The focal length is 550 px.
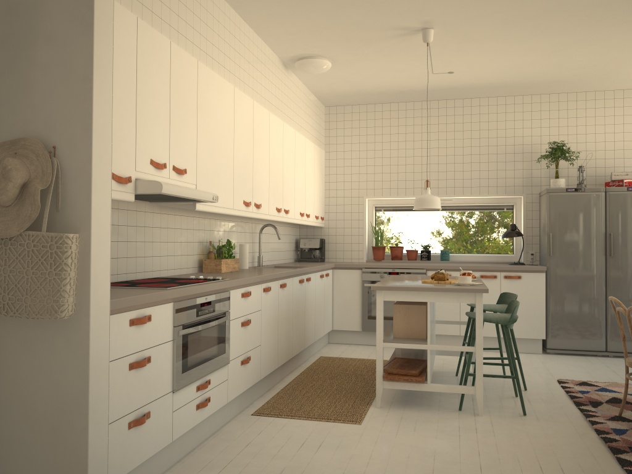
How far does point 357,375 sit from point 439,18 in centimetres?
300

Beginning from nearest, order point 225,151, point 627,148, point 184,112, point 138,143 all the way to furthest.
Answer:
point 138,143, point 184,112, point 225,151, point 627,148

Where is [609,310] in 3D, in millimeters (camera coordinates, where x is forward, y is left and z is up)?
(5636, -3022, -801)

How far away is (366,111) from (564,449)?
4.68 meters

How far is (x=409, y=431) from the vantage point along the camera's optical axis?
3.39m

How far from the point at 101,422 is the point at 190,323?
84cm

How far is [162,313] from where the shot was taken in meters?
2.63

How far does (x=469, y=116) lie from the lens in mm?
6508

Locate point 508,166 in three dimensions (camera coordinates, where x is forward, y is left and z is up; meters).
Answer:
(6.39, -2.25, 0.78)

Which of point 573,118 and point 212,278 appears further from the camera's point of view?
point 573,118

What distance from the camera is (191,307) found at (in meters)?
2.90

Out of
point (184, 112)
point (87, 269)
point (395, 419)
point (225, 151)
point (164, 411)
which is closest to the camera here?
point (87, 269)

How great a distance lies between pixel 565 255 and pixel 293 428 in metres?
3.72

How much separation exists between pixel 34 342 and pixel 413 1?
3.29 metres

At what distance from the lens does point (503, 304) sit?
15.2ft

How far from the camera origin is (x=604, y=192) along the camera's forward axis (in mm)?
5673

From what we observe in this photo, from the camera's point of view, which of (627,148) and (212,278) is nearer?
(212,278)

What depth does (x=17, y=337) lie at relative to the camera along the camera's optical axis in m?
2.10

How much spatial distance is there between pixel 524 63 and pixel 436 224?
2.21 m

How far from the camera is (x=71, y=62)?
2.07 metres

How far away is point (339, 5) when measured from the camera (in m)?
4.00

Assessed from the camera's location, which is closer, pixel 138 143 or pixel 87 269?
pixel 87 269

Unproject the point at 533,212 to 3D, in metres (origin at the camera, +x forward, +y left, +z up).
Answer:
(6.32, -2.51, 0.23)
